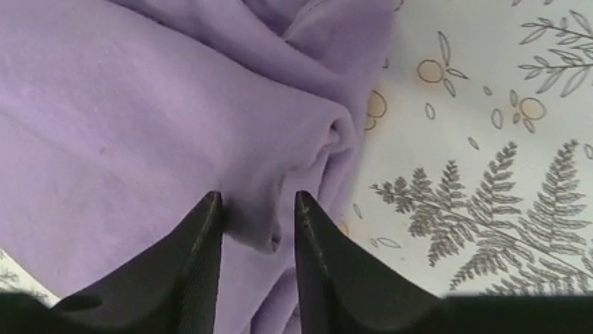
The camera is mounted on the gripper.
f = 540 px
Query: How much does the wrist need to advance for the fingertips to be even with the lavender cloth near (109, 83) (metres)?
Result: 0.034m
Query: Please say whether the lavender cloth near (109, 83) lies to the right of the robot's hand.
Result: No
